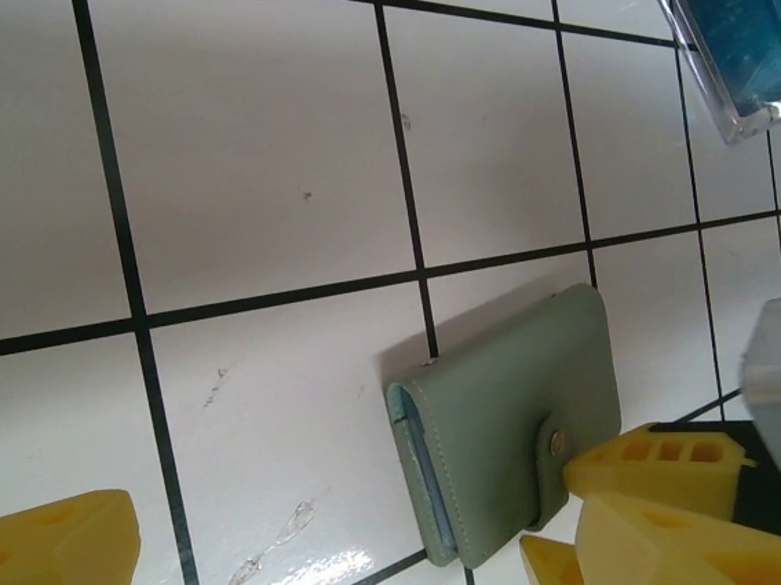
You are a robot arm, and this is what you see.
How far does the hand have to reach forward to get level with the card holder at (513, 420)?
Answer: about 9.4 cm
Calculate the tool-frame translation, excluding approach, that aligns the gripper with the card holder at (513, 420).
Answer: right 5.8 cm / down 5.1 cm
